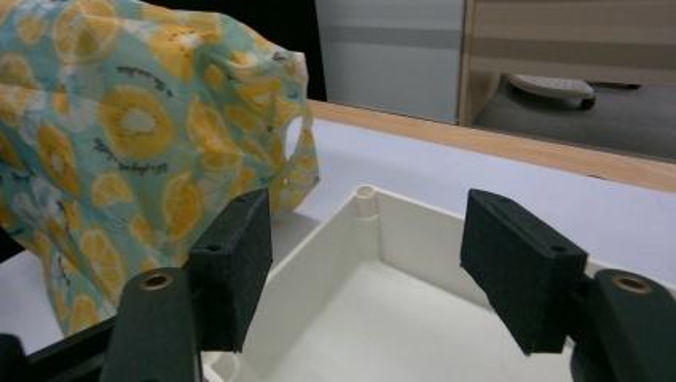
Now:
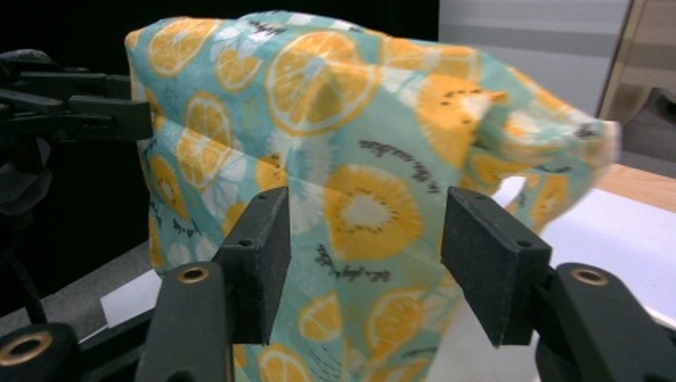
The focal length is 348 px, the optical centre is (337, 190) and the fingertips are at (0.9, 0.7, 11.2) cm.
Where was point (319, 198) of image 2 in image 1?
[94, 109]
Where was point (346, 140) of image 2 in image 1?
[109, 68]
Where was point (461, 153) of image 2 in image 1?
[181, 69]
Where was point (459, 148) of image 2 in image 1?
[179, 66]
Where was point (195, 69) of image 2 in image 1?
[2, 34]
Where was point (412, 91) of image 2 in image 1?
[146, 32]
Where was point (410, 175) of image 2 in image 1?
[153, 87]
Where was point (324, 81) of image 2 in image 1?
[83, 28]
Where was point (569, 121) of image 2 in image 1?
[270, 52]
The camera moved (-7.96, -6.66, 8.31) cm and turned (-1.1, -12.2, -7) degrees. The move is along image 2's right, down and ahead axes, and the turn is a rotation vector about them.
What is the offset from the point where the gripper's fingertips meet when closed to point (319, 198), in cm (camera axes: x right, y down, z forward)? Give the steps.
In image 1: (94, 109)
Lens distortion: small
Without the rotation = (94, 109) rotated by (1.1, 12.2, 7) degrees = (201, 89)
Disparity in x = 201 - 319 = -118 px
Pixels from centre = 201 - 337 = -136 px
Depth = (focal length × move right - pixels from centre × move ahead) / disparity = (348 × (-7.96) - (-136) × 8.31) / (-118) = (-2770.08 - (-1130.16)) / (-118) = -1639.92 / (-118) = 13.9 cm
Right of the camera = (x - centre x) × depth / focal length = (319 - 337) × 13.9 / 348 = -0.7 cm
Down from the camera = (y - centre y) × depth / focal length = (198 - 190) × 13.9 / 348 = 0.3 cm
Offset = (right, down, depth) - fingertips = (-0.7, 0.3, 13.9) - (0.9, 0.7, 11.2) = (-1.6, -0.4, 2.7) cm
Would the fingertips close on that exact spot? no
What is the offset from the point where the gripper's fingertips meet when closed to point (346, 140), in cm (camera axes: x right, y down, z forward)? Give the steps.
In image 1: (109, 68)
Lens distortion: small
Without the rotation = (109, 68) rotated by (1.1, 12.2, 7) degrees = (217, 53)
Disparity in x = 217 - 346 = -129 px
Pixels from centre = 217 - 337 = -120 px
Depth = (focal length × move right - pixels from centre × move ahead) / disparity = (348 × (-7.96) - (-120) × 8.31) / (-129) = (-2770.08 - (-997.2)) / (-129) = -1772.88 / (-129) = 13.7 cm
Right of the camera = (x - centre x) × depth / focal length = (346 - 337) × 13.7 / 348 = 0.4 cm
Down from the camera = (y - centre y) × depth / focal length = (140 - 190) × 13.7 / 348 = -2.0 cm
Offset = (right, down, depth) - fingertips = (0.4, -2.0, 13.7) - (0.9, 0.7, 11.2) = (-0.5, -2.7, 2.5) cm
Would the fingertips close on that exact spot? no
